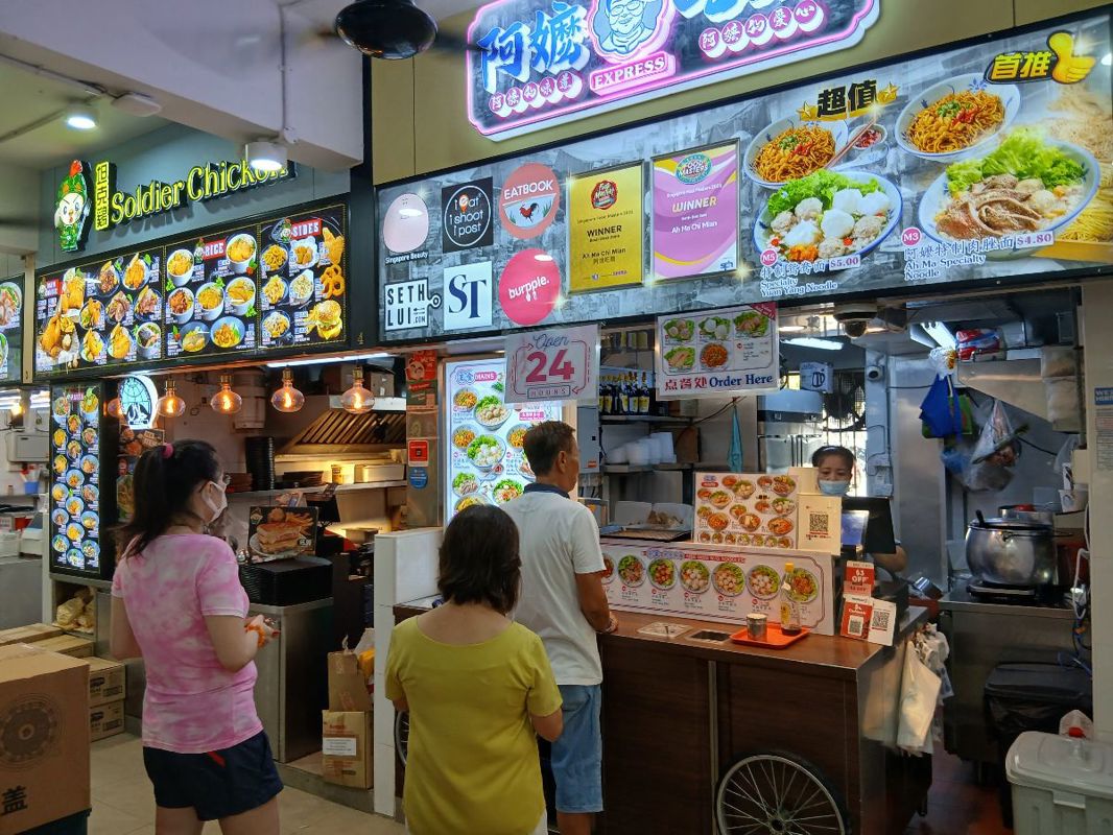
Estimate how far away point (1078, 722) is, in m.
2.540
